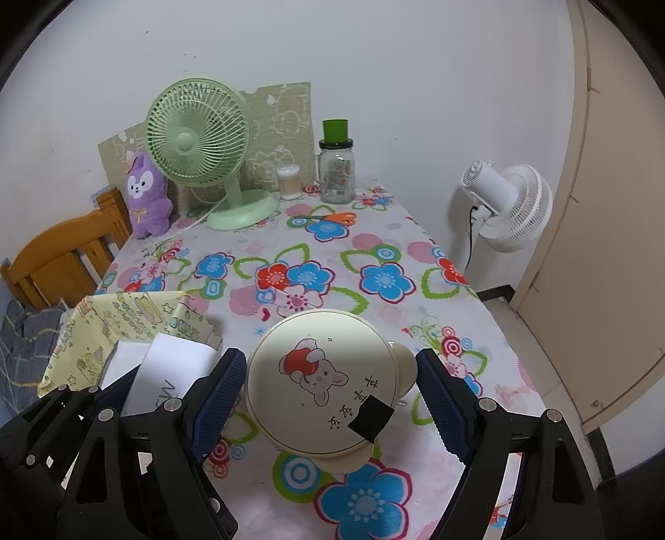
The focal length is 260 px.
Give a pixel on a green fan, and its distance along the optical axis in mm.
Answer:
(200, 137), 328 mm

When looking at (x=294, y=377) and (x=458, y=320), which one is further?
(x=458, y=320)

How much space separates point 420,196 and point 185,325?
29.11 inches

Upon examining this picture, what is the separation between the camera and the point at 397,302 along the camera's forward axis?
13.03 inches

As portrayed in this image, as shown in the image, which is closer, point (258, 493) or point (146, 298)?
point (258, 493)

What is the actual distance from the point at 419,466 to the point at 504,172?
2.668 feet

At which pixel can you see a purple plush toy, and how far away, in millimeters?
(146, 195), 464 millimeters

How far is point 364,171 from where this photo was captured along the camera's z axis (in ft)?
2.143

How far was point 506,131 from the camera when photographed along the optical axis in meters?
0.596

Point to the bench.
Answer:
[59, 259]

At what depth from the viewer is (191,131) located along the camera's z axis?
1.038 ft

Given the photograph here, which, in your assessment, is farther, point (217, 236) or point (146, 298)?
point (217, 236)

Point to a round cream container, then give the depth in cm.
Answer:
(320, 382), 11.0 cm

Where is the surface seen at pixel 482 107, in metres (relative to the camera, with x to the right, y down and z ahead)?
(0.466, -0.542, 0.541)

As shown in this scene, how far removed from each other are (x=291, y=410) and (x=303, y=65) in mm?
658

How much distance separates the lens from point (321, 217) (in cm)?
50.6

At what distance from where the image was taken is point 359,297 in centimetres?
34.3

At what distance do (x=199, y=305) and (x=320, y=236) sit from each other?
0.238 meters

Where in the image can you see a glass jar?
(338, 170)

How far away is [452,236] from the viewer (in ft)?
2.841

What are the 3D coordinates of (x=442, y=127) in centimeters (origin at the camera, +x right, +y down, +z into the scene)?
(32.3, -45.4, 58.6)

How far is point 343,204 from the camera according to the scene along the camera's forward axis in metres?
0.548
